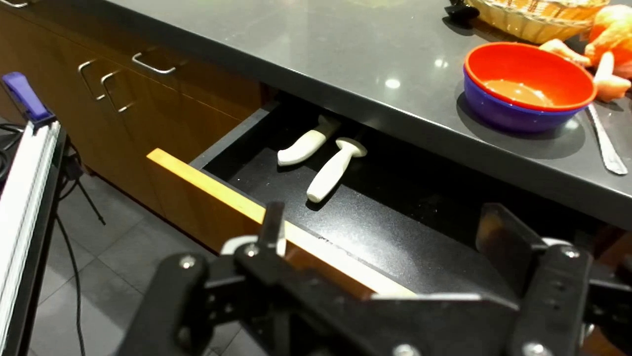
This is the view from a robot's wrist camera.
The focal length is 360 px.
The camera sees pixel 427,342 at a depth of 75 millimetres.
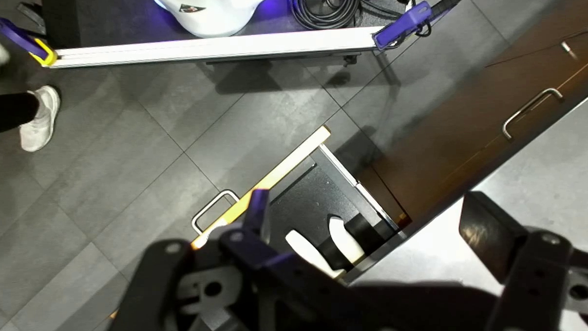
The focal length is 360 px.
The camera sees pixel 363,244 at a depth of 638 millimetres.
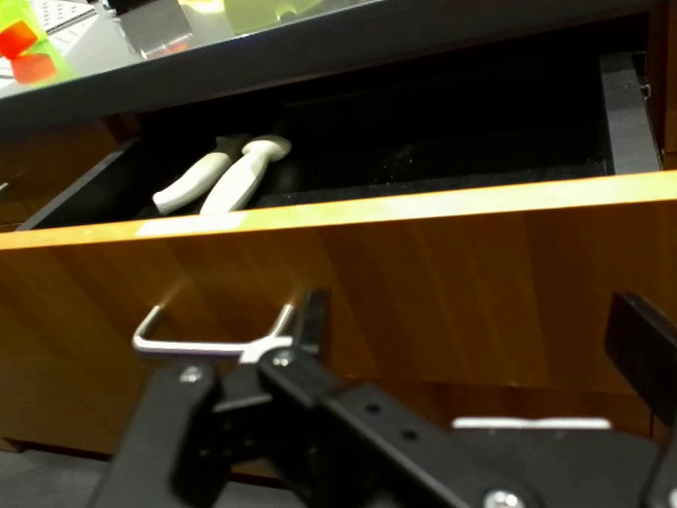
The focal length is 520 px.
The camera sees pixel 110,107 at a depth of 508 millimetres.
